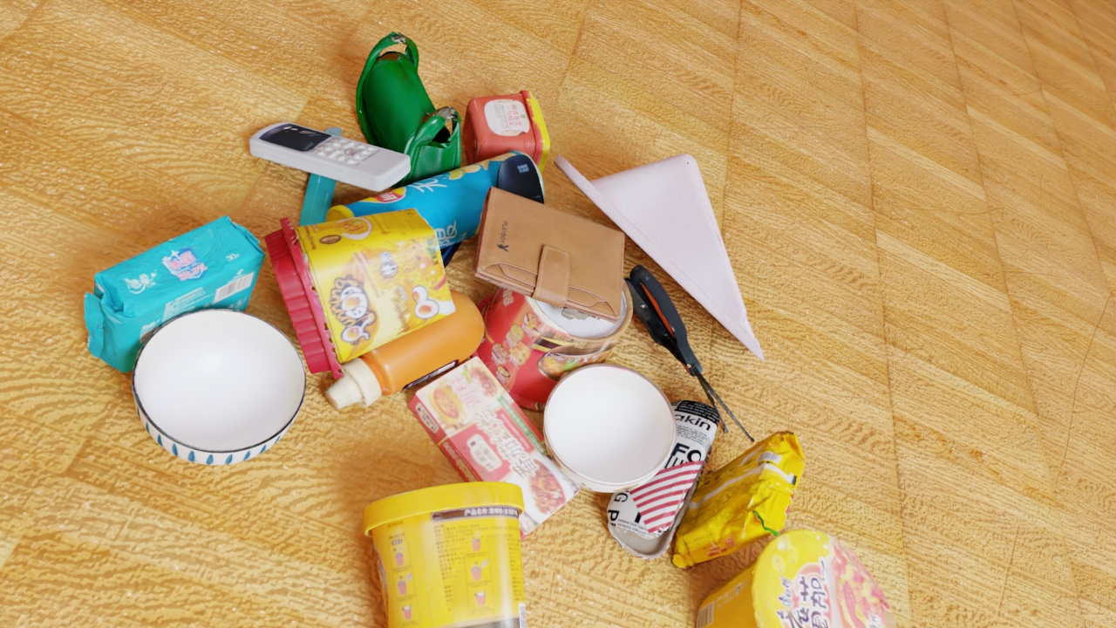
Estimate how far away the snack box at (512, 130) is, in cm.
87.5
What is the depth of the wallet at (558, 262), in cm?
68.8
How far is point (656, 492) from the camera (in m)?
0.70
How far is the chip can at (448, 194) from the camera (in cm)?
77.2
